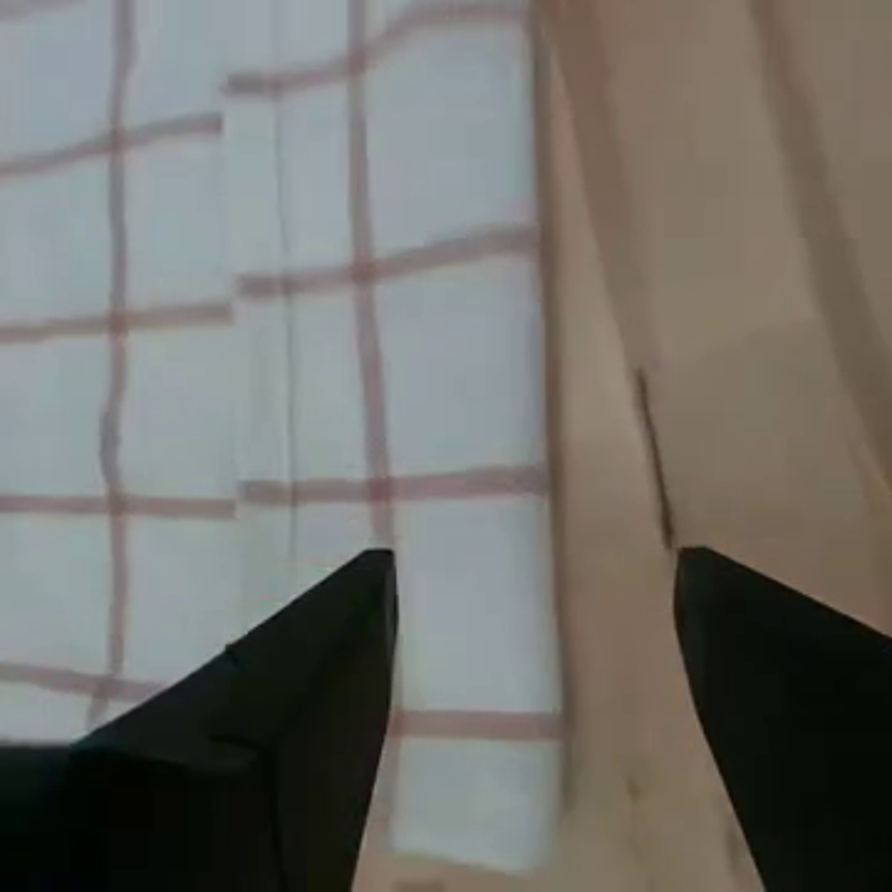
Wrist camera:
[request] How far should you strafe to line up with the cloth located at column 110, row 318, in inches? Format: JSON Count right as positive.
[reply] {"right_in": -5.1}
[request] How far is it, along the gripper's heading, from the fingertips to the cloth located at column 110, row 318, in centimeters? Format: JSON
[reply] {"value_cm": 16.5}
